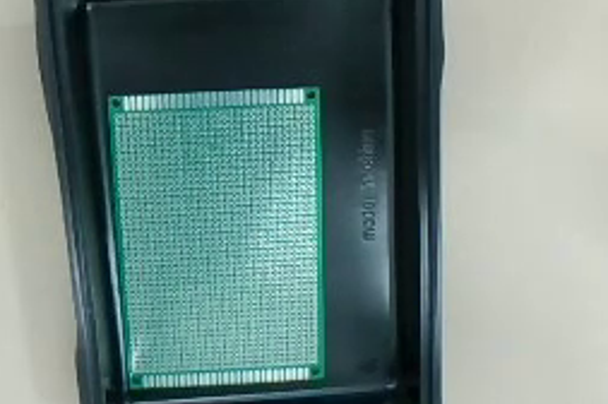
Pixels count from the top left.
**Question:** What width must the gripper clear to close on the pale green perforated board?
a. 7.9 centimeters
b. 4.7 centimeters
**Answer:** a. 7.9 centimeters

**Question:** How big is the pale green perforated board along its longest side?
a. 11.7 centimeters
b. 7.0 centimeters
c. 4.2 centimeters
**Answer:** a. 11.7 centimeters

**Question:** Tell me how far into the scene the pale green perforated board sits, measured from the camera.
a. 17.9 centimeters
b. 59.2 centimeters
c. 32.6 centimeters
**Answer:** c. 32.6 centimeters

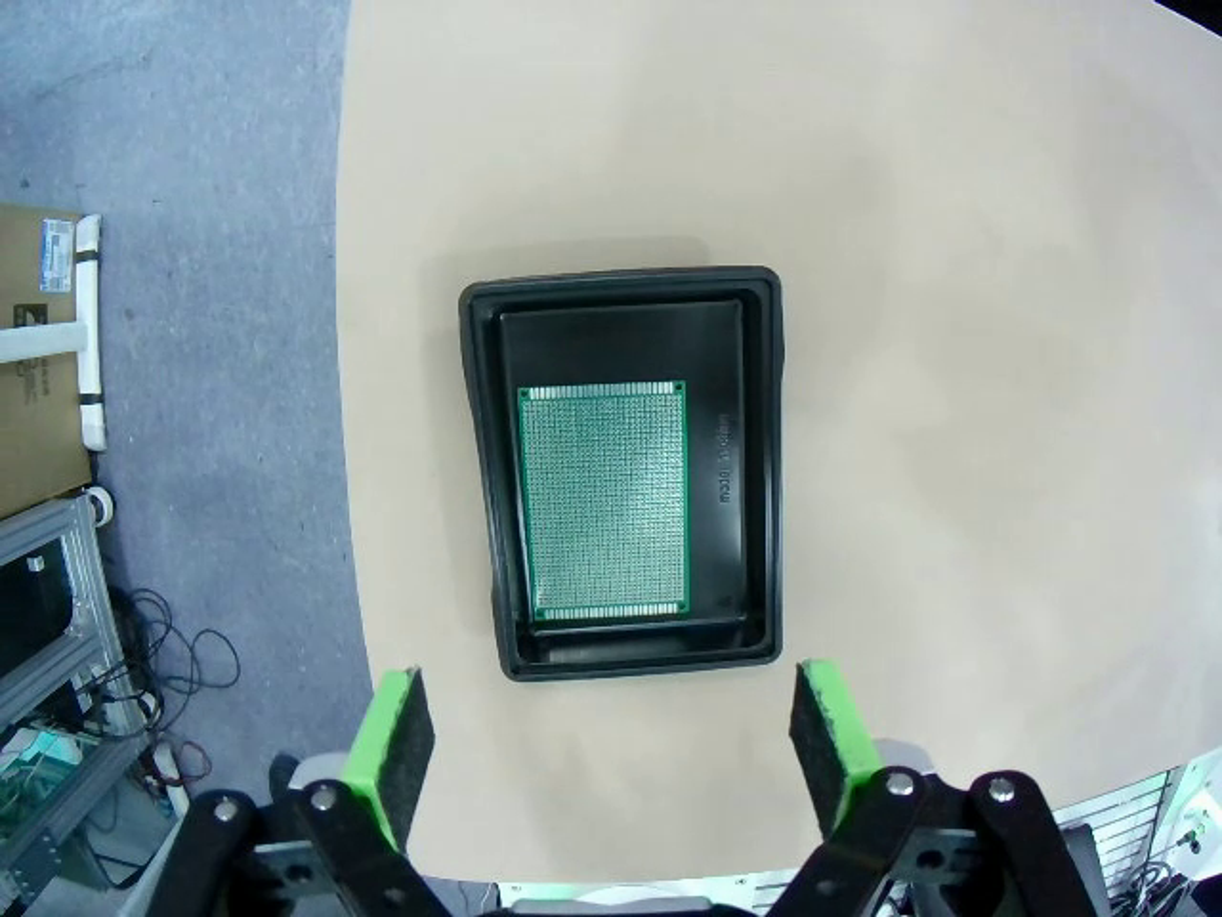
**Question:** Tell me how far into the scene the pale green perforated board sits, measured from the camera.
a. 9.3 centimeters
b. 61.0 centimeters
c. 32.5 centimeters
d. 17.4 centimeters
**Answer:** c. 32.5 centimeters

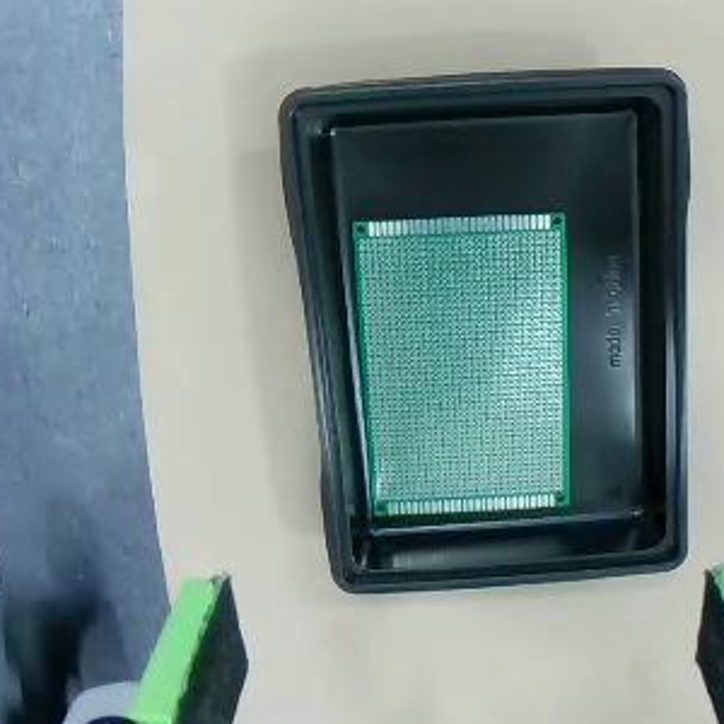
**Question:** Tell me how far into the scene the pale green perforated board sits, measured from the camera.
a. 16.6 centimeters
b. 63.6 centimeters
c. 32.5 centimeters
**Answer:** c. 32.5 centimeters

